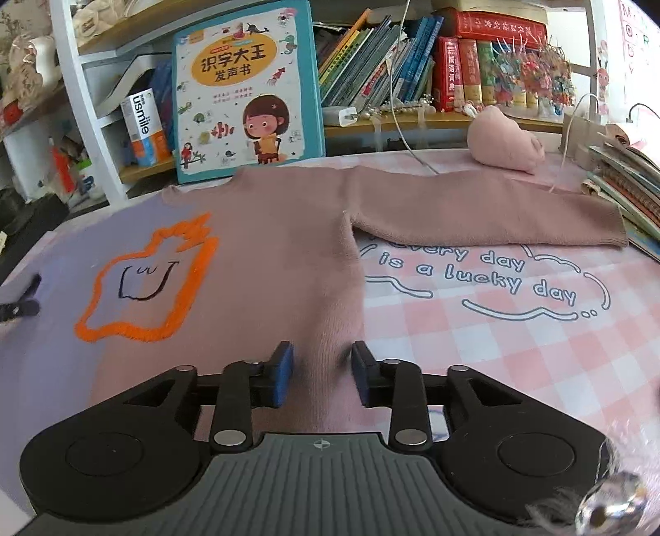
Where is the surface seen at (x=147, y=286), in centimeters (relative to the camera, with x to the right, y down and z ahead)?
(-13.3, 0.8, 21.1)

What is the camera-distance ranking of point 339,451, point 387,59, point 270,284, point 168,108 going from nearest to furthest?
point 339,451 < point 270,284 < point 387,59 < point 168,108

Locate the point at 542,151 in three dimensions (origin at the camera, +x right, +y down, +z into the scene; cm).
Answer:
(28.6, -16.0, 29.5)

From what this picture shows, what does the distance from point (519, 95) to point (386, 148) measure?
0.911 feet

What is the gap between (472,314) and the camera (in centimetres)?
17.5

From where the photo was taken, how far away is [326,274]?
0.645 ft

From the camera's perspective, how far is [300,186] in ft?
1.049

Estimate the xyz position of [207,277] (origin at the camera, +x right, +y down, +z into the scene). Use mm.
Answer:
(-81, 2, 211)

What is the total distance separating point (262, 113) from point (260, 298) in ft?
1.091

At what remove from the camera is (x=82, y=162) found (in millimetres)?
506

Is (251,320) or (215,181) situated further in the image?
(215,181)

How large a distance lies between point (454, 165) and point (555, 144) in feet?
0.845

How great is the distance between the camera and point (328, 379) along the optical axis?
0.415 ft

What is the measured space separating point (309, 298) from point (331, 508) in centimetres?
14.5

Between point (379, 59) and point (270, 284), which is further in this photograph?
point (379, 59)

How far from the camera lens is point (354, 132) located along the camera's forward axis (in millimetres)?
433

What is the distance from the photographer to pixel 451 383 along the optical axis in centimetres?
7.9

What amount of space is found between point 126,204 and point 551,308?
61.9 cm

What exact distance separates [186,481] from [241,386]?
3.5 cm

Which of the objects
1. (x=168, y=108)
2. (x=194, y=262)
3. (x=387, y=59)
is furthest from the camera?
(x=168, y=108)

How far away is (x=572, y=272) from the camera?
18.2 centimetres

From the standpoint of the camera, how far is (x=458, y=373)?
82 millimetres

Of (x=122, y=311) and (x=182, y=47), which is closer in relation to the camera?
(x=122, y=311)
